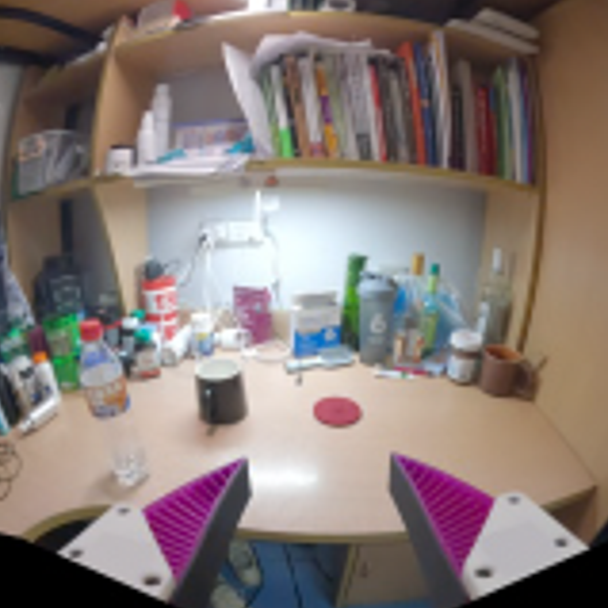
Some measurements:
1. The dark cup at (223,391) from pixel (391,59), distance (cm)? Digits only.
76.2
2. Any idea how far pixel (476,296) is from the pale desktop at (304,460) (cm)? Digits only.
86.5
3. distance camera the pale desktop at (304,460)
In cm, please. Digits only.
50.1
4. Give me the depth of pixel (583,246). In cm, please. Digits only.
47.9
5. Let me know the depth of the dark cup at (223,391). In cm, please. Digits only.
56.7
